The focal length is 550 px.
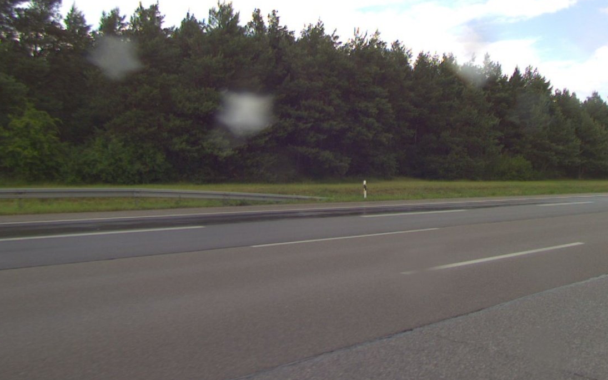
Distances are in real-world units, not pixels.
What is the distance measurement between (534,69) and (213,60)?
5651 centimetres

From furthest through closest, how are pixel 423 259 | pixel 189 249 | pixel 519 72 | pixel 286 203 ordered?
1. pixel 519 72
2. pixel 286 203
3. pixel 189 249
4. pixel 423 259

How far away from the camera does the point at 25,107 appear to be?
108 ft

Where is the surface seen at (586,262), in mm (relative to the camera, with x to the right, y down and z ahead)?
(4592, 1136, 8990)

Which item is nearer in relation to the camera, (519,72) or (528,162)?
(528,162)

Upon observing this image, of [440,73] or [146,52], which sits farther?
[440,73]

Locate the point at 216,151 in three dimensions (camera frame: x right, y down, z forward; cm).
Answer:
(-529, -227, 3335)

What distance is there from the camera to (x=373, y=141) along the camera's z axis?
47910 millimetres

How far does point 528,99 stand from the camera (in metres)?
68.9

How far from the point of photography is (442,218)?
1711 cm

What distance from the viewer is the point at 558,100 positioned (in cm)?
7472

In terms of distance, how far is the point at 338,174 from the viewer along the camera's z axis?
137ft

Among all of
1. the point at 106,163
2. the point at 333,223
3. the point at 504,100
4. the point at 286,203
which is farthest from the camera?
the point at 504,100

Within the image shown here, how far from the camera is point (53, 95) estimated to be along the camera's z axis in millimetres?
35793

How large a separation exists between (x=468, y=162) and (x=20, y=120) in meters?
41.6

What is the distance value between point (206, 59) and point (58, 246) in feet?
86.5

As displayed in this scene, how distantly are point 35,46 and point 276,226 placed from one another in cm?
3075

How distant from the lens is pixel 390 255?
9.58 m

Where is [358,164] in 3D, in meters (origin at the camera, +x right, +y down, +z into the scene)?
(5.40, -2.46, 54.09)

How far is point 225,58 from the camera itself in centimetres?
3701

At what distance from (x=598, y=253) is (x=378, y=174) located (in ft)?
135

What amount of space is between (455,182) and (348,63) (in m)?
13.0

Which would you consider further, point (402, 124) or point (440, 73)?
point (440, 73)
